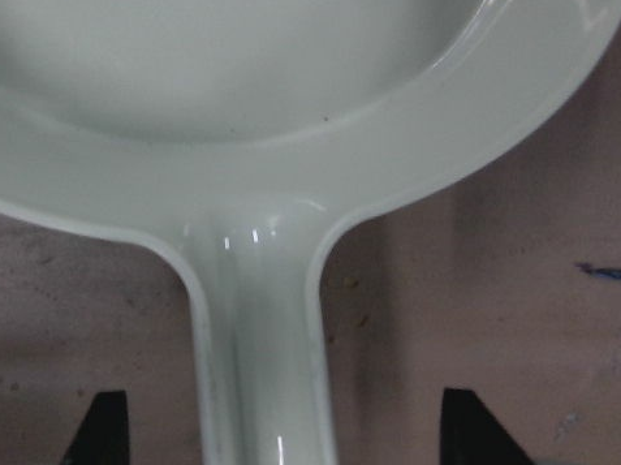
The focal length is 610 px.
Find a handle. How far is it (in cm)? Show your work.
Position in the image: (254, 284)
Edges: (197, 365), (323, 355)
Size in pixels = sqrt((323 - 197)^2 + (365 - 355)^2) = 126 px
Physical size: about 2.9 cm
Depth = focal length * physical size / size in pixels = 610 * 2.9 / 126 = 14.0 cm
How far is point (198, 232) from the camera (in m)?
0.14
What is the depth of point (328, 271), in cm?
20.9
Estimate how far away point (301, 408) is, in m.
0.14
